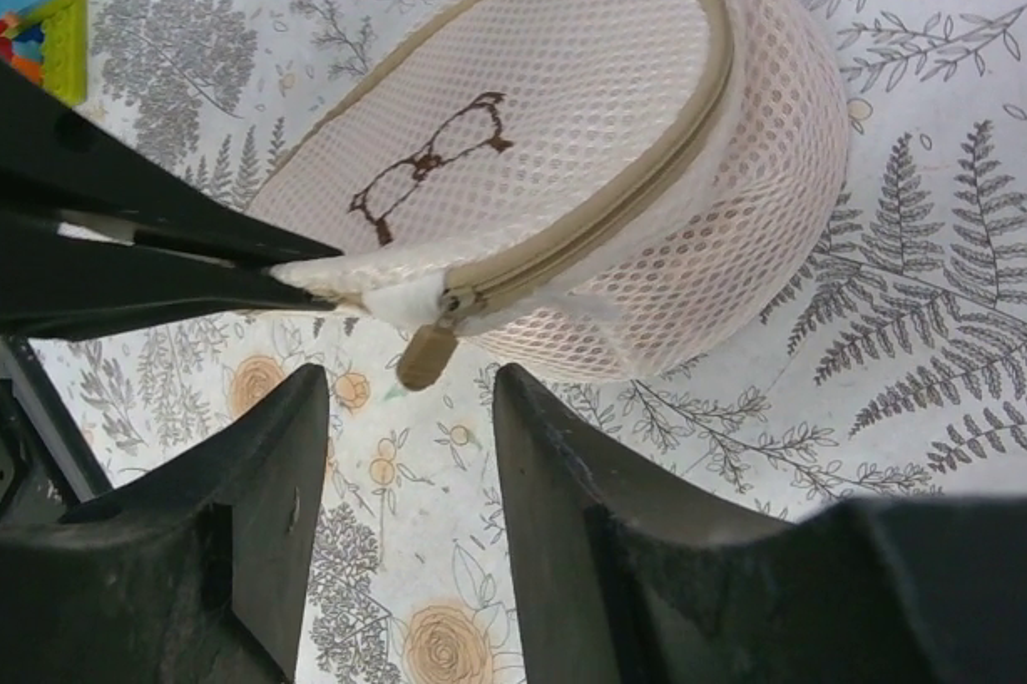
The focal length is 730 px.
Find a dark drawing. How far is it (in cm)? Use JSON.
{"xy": [398, 181], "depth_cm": 21.3}
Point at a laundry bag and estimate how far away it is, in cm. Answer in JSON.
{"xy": [566, 178], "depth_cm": 16.8}
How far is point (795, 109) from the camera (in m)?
0.177
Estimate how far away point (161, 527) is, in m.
0.067
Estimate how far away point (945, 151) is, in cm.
22.1
